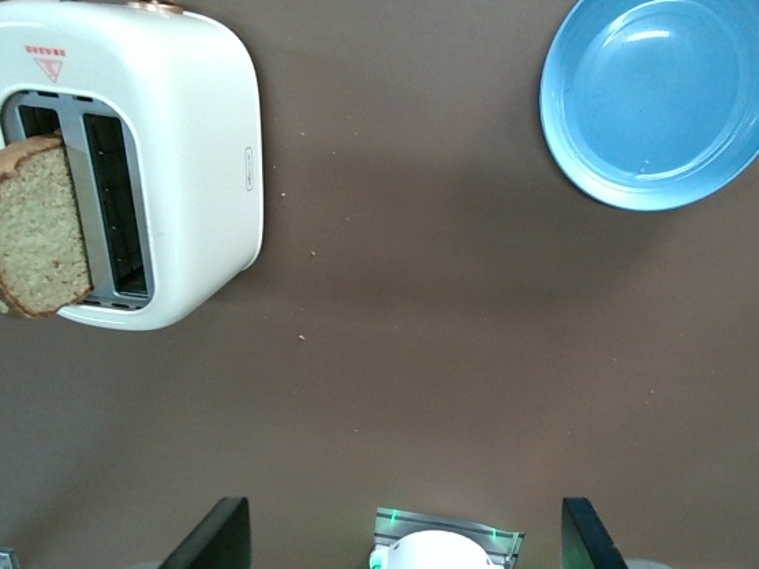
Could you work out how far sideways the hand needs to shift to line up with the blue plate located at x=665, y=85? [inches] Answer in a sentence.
I'd say 7.9in to the right.
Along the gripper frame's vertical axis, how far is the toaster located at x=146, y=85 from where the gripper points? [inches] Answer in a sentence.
Shift 7.3in up.
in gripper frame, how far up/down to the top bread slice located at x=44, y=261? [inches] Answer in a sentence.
Move the gripper 3.0in up.
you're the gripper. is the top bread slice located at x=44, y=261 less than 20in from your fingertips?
yes
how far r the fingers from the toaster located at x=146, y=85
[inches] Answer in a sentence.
Distance is 12.2in.
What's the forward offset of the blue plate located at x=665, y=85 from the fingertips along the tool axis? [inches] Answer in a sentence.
That'd be 11.9in.
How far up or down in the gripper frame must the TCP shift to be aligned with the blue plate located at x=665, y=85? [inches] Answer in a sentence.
It's 8.9in up.
